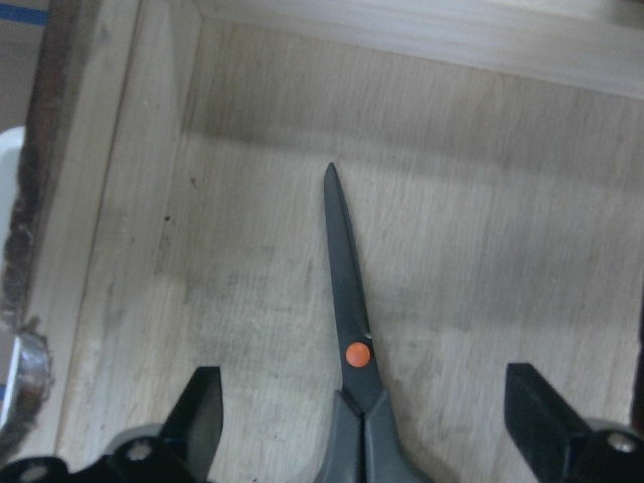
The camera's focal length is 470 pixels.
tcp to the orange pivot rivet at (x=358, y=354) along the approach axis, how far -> Approx. 0.025 m.
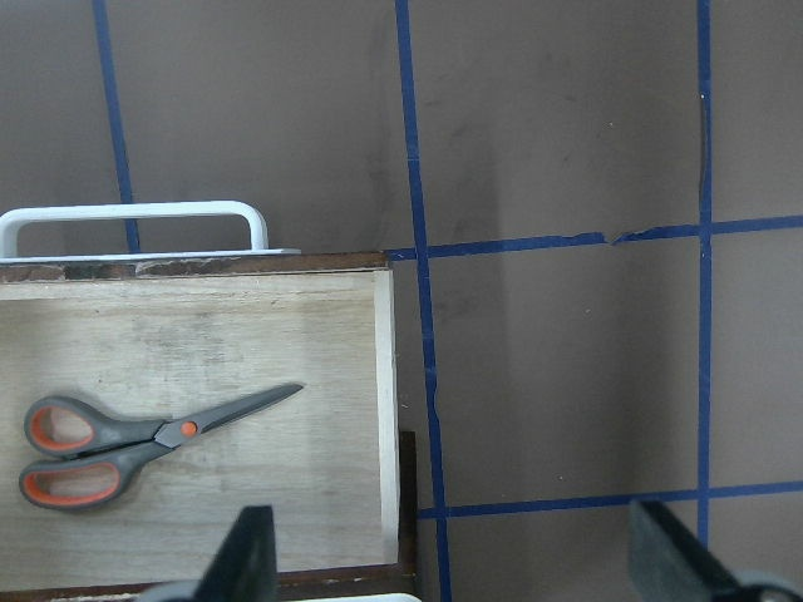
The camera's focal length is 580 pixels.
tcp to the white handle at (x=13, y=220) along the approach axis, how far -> Approx. 0.206 m.
